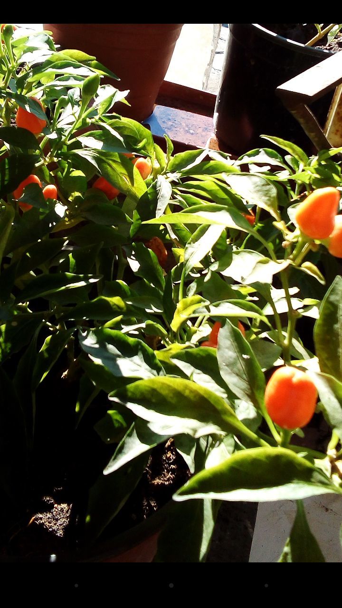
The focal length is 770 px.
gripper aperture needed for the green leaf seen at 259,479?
2.3 centimeters.
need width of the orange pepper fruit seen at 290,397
2.4 centimeters.
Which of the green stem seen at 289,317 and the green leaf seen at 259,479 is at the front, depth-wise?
The green leaf.
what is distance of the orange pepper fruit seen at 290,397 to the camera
34.2 centimeters.
